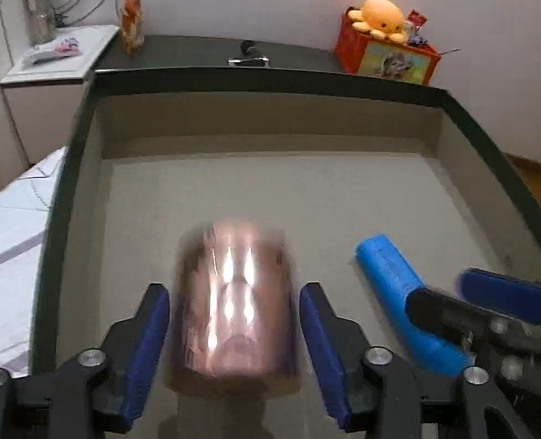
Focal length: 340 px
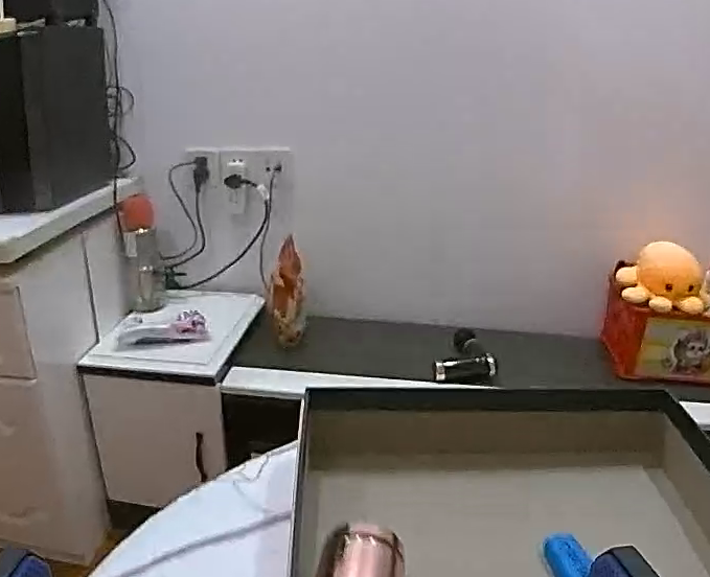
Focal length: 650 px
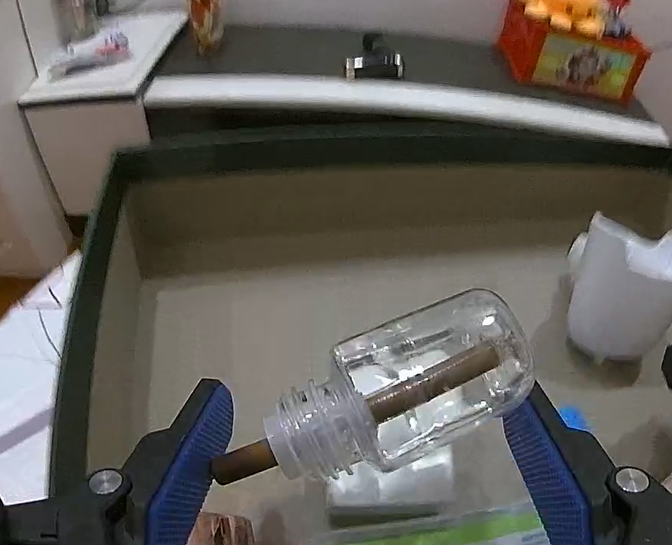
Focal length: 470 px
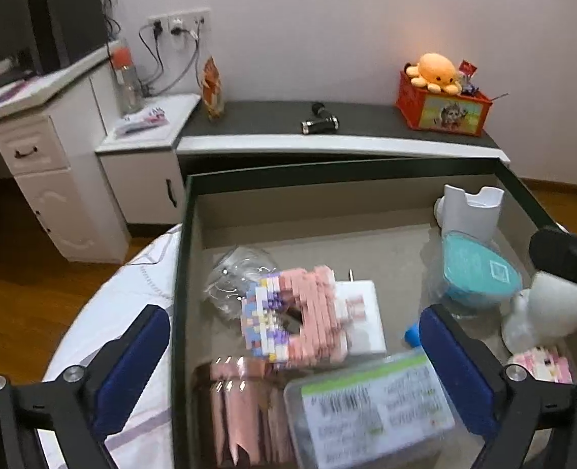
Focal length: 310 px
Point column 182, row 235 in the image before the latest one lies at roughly 19.9 centimetres from the camera.
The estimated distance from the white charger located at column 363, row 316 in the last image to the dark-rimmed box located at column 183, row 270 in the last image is 10.7 centimetres.
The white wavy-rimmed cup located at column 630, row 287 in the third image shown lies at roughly 15.6 centimetres from the camera.
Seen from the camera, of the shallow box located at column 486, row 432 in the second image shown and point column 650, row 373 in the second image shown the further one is point column 650, row 373 in the second image shown.
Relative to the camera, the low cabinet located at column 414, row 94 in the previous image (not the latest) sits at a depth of 87.7 centimetres.
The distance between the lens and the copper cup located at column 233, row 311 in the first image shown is 8.8 centimetres.
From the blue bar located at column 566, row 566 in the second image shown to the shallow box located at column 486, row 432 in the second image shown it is 13.5 centimetres.
